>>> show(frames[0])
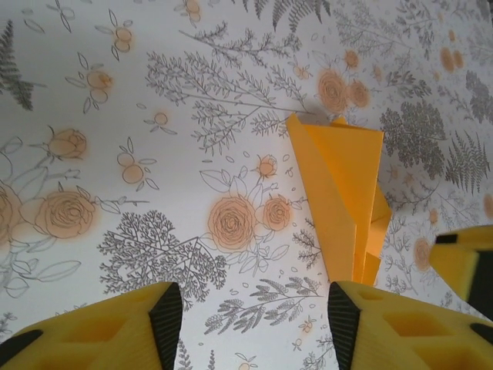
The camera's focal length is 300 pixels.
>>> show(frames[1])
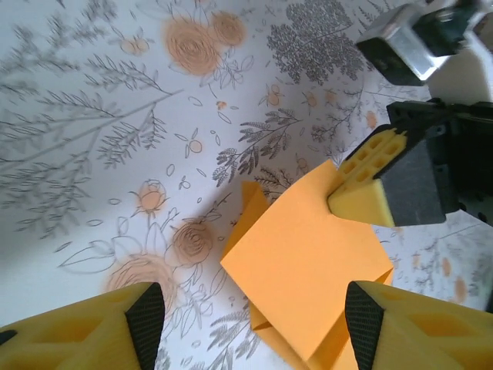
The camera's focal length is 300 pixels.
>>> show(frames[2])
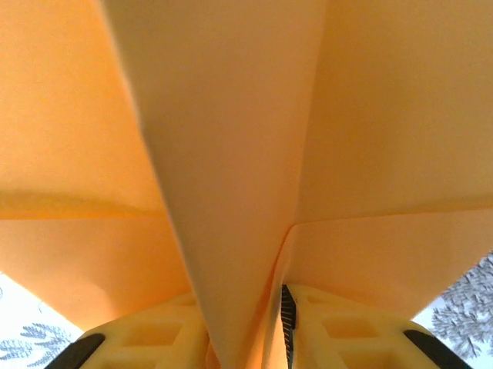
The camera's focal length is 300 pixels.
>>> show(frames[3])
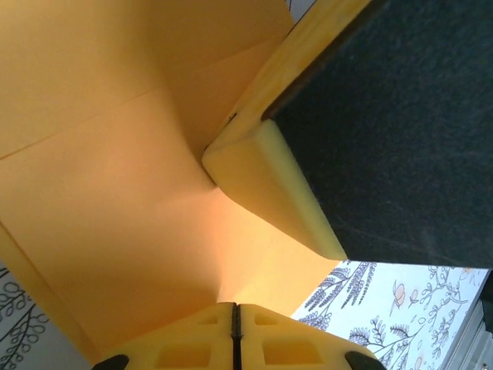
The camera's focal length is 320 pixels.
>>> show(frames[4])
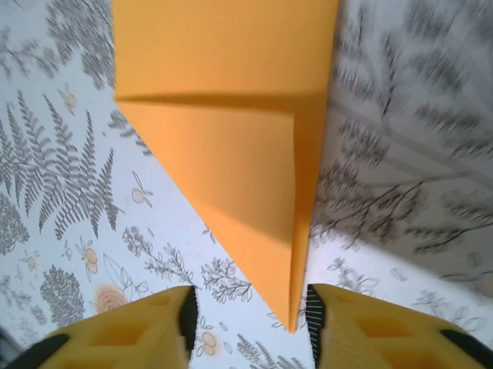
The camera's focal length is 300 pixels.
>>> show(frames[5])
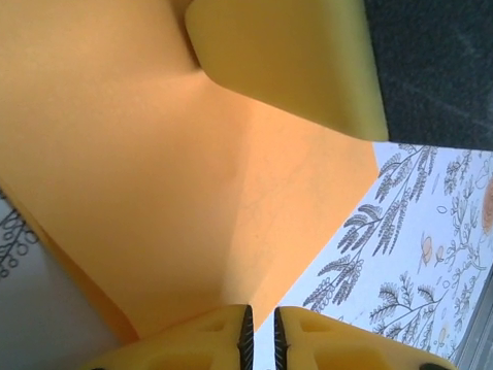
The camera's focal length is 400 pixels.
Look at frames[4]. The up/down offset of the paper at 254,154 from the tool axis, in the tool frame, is 33 mm up.
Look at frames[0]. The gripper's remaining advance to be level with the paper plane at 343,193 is 144 mm.
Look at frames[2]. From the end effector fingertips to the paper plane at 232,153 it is 49 mm.
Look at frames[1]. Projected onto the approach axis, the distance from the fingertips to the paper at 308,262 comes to 85 mm.
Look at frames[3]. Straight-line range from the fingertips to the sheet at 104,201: 50 mm.
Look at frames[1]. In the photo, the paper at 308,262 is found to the right of the gripper.
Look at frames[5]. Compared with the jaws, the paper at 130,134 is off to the left.
